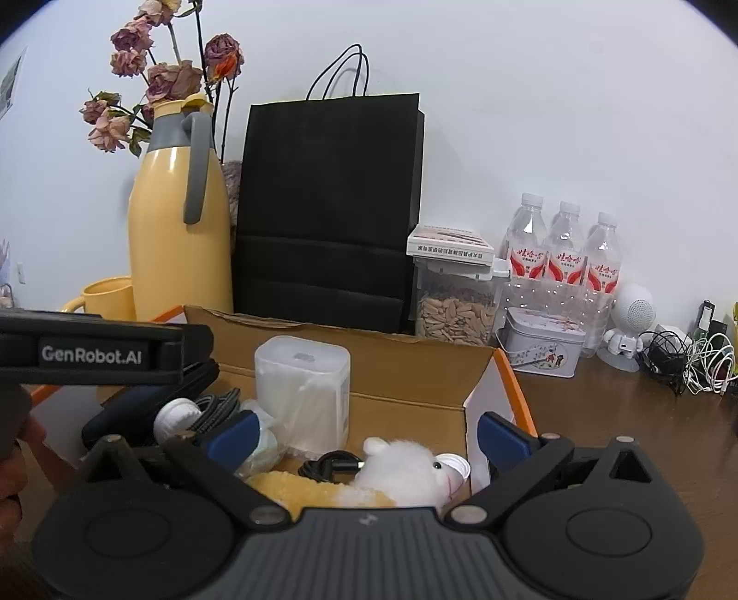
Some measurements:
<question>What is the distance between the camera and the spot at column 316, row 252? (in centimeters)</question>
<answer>Roughly 44.1 centimeters.</answer>
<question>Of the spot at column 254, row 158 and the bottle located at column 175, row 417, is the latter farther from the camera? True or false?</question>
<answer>False</answer>
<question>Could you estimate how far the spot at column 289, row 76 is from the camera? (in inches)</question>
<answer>It's about 17.9 inches away.</answer>
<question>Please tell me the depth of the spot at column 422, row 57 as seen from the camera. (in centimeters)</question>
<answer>Close to 40.4 centimeters.</answer>
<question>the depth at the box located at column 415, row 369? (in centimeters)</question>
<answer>I'd estimate 30.9 centimeters.</answer>
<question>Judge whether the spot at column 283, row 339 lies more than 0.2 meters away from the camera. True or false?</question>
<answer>True</answer>
